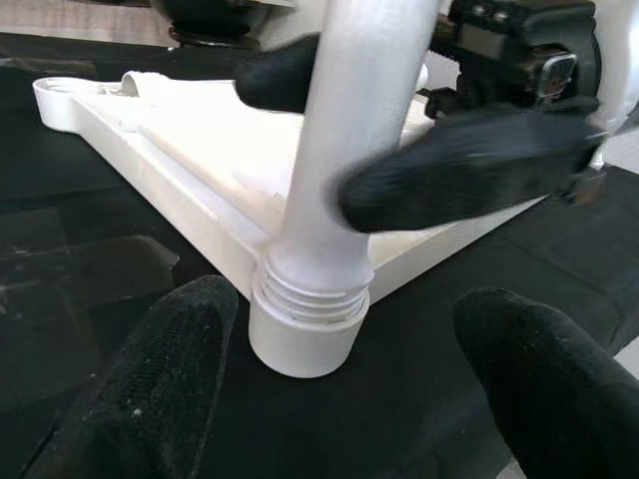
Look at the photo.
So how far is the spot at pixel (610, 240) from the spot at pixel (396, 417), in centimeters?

30.8 cm

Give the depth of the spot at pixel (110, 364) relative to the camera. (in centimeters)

6.4 cm

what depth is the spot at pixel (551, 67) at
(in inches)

4.6 in

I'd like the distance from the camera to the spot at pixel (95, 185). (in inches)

10.6 in

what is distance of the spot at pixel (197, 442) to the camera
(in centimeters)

7.3 cm

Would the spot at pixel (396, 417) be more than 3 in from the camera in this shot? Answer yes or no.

yes

